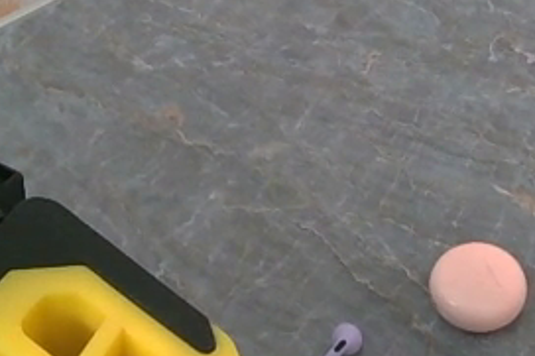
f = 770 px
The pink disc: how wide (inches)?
1.9 inches or so.
